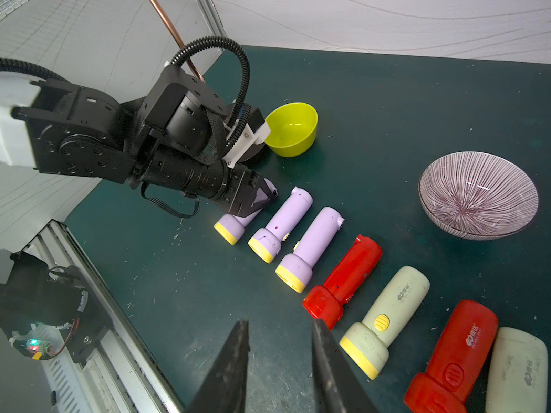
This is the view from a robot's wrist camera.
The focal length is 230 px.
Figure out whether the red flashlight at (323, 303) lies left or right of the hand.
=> Right, that's it.
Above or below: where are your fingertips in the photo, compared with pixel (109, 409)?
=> The fingertips appear above pixel (109, 409) in the photo.
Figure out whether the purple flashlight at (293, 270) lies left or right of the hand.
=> Right, that's it.
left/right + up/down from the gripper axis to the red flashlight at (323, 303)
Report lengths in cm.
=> Go 6 centimetres right and 14 centimetres down.
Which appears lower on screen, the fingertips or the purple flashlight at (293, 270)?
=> In the photo, the fingertips appear lower than the purple flashlight at (293, 270).
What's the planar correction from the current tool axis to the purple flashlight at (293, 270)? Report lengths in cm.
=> Shift 2 centimetres right and 13 centimetres down.
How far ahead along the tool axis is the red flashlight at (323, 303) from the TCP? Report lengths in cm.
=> About 14 centimetres along the axis.
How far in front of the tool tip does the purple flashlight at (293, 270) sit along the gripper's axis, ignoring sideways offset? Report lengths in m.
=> 0.18 metres more.
